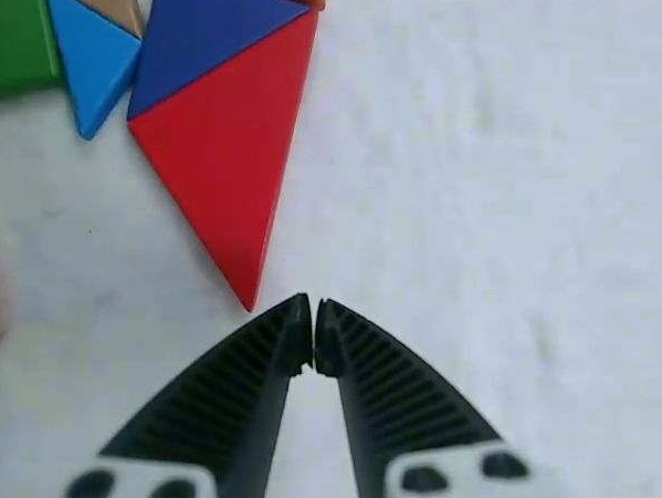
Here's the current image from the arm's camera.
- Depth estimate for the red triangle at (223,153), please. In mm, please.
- I'd say 161mm.
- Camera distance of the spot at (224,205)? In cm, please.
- I'd say 16.1cm.
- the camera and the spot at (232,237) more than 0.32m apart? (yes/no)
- No
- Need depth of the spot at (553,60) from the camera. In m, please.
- It's roughly 0.174m from the lens.
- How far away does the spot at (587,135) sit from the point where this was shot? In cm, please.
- 17.5cm or so.
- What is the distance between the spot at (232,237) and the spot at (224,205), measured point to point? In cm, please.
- Approximately 1.1cm.
